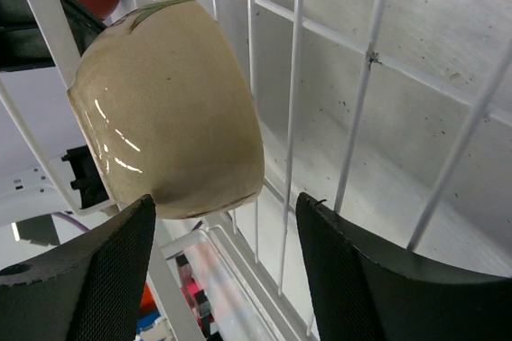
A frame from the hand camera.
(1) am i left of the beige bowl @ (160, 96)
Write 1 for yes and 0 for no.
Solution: 0
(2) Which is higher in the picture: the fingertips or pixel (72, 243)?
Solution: the fingertips
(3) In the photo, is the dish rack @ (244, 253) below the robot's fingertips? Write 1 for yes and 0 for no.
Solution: 1
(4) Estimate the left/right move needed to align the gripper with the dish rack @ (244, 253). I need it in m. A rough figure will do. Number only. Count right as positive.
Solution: 0.01
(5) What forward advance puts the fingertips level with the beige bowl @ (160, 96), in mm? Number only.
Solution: 17
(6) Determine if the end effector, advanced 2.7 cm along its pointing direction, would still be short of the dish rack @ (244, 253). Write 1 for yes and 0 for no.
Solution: 0
